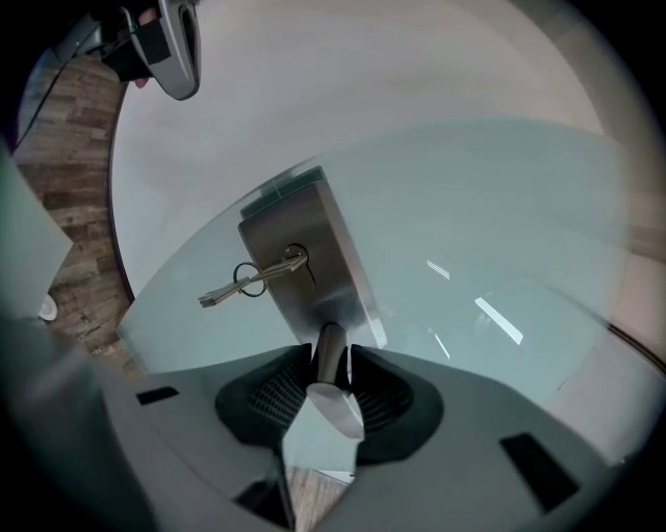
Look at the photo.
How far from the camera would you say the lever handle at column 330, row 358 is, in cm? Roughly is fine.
Approx. 10 cm
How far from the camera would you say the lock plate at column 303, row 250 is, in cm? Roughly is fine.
Approx. 11 cm
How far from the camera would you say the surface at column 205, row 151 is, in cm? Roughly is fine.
Approx. 12 cm
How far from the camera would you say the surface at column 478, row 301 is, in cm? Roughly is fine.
Approx. 15 cm
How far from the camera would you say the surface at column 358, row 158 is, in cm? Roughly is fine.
Approx. 12 cm
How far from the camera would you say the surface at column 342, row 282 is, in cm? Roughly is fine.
Approx. 11 cm
